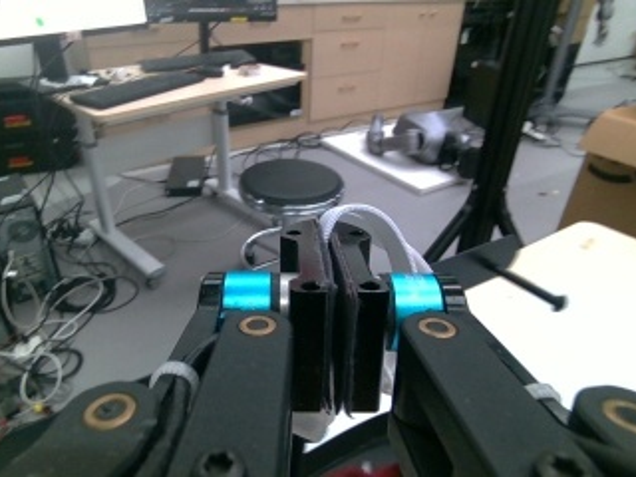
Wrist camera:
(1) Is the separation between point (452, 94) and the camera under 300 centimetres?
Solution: no
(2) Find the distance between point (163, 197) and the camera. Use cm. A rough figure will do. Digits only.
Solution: 218
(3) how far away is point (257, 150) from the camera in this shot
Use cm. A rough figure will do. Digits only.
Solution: 282
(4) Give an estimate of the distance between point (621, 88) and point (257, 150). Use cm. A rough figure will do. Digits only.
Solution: 385
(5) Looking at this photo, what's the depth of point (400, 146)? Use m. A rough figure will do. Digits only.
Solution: 2.56
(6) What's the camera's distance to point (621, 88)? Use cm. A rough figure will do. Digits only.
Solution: 448
